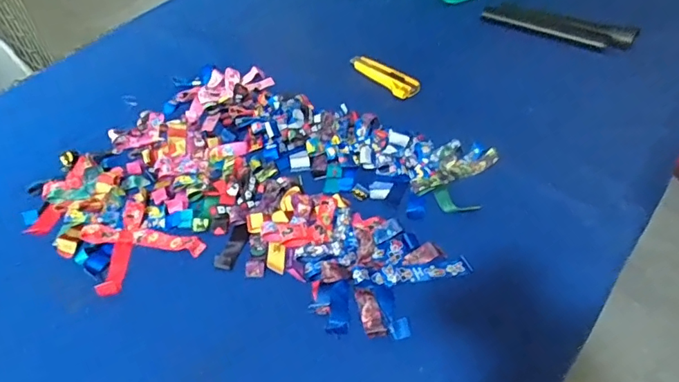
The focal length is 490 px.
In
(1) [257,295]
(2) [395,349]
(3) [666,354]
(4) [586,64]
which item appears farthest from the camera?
(3) [666,354]

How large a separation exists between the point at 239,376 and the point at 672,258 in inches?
47.66

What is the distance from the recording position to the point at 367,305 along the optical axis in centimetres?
51.2

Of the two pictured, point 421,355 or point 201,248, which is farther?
point 201,248

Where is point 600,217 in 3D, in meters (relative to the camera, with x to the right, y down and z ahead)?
(0.305, 0.031, 0.577)

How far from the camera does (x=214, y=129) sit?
2.446ft

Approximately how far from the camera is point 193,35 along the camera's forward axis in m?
0.96

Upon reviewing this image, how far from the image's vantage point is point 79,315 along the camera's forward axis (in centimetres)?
55.0

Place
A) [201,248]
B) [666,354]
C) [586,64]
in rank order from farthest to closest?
[666,354], [586,64], [201,248]

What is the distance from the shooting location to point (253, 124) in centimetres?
73.4

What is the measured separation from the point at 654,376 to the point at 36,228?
1.31 m

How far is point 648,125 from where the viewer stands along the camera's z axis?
645mm

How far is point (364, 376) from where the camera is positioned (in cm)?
46.6

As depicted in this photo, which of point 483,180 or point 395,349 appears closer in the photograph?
point 395,349

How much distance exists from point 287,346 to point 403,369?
11.6cm

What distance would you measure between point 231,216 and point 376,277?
199 mm

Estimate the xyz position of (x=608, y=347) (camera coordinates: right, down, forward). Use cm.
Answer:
(63.1, 36.7, 115.7)

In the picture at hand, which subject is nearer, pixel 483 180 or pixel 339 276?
pixel 339 276

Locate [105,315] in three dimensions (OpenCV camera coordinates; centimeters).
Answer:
(-25.9, 13.7, 54.6)

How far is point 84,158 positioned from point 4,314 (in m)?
0.25

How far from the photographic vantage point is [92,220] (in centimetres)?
63.7

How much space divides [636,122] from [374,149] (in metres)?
0.36

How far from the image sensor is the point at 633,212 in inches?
22.47
